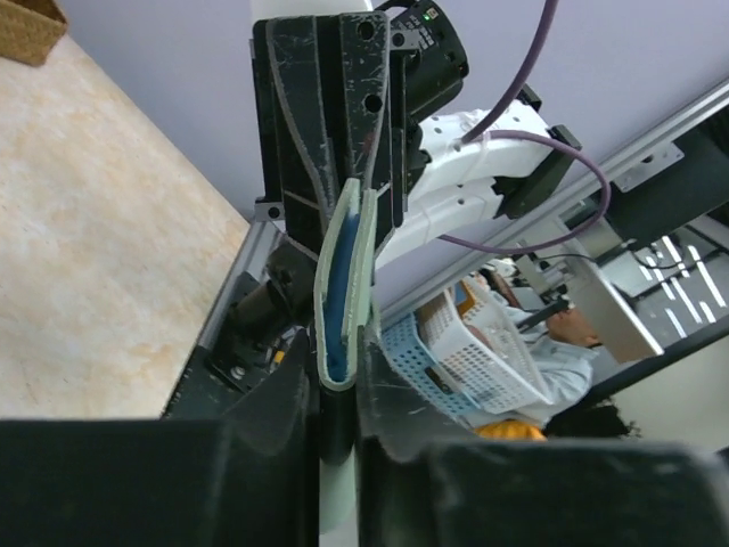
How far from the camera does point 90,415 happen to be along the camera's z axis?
345mm

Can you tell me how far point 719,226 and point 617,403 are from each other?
6.485ft

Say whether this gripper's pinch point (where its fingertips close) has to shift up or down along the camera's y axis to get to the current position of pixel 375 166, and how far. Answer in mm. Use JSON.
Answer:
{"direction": "up", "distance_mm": 63}

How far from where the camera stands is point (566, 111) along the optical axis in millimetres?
761

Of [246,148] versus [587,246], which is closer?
[246,148]

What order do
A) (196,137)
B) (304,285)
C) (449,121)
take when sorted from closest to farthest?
(449,121) → (304,285) → (196,137)

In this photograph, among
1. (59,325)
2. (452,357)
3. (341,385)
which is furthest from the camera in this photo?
(452,357)

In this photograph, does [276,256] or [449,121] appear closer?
[449,121]

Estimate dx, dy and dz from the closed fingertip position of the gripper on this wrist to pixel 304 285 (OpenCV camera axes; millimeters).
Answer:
(-53, -7, 350)

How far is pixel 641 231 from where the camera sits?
0.90 meters

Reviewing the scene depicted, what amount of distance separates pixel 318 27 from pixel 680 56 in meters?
0.73

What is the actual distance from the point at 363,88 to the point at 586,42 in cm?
65.4

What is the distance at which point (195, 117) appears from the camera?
0.75 meters

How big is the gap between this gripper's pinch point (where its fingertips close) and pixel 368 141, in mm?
88

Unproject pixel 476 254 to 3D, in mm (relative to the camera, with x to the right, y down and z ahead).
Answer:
(192, -33, 864)

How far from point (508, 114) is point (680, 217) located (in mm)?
591

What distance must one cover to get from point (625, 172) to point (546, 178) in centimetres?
47.4

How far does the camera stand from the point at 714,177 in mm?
896

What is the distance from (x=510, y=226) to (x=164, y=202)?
1.828ft

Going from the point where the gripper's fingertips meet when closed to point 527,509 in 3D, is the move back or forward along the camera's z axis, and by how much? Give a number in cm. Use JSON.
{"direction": "back", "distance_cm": 11.3}

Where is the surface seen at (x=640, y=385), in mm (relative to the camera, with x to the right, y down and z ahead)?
(2723, 1109, 4988)

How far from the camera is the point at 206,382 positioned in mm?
474

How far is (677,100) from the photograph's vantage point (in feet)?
2.49

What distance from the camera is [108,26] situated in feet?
2.25

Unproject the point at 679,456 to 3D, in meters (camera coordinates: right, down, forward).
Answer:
(0.021, 0.012, 0.033)

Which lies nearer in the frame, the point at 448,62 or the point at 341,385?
the point at 341,385

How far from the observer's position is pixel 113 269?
0.45m
